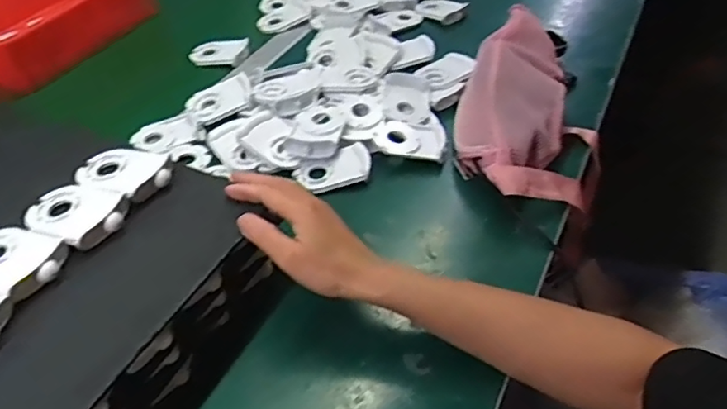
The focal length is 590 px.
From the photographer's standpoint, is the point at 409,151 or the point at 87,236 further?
the point at 409,151

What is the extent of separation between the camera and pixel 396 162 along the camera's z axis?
2.161ft

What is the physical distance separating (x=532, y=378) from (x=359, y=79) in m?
0.46

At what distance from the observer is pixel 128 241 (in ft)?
1.61

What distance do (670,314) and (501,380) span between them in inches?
32.33

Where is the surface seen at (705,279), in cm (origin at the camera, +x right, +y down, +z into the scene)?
(63.0, 13.8, 107.9)

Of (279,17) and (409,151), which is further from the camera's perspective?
(279,17)

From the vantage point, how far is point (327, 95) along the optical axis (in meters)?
0.76

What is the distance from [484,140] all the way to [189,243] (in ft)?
1.06

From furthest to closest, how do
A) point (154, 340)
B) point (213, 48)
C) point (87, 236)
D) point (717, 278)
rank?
point (717, 278), point (213, 48), point (87, 236), point (154, 340)

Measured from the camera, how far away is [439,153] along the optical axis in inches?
26.32

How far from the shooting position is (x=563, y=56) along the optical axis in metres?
0.77

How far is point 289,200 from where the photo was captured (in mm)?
485

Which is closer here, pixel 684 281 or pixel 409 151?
pixel 409 151

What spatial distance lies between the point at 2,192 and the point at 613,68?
0.69m

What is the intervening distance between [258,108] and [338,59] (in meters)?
0.15

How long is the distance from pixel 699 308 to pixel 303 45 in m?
0.86

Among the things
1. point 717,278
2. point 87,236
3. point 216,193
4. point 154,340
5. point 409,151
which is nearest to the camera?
point 154,340

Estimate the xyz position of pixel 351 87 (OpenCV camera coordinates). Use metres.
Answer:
(-0.015, -0.150, 0.761)

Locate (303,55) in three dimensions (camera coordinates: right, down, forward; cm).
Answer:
(-8.7, -21.6, 85.8)

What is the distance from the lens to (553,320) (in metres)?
0.43

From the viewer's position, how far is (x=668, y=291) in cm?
112.5

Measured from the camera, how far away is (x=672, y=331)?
1096 mm
